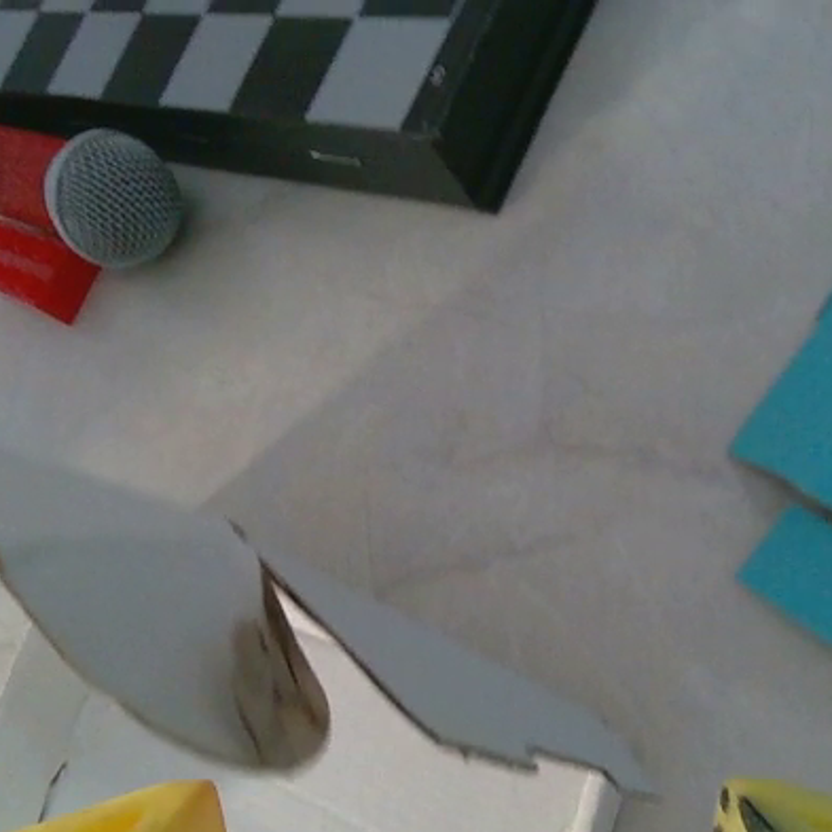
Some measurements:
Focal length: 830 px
If the camera had to face away from the red microphone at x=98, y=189, which way would it rotate, left or right?
1. right
2. left
1
Suppose the red microphone gets flicked horizontally so it leaves the picture as soon as possible. Does it go right or left?
1. left
2. right
1
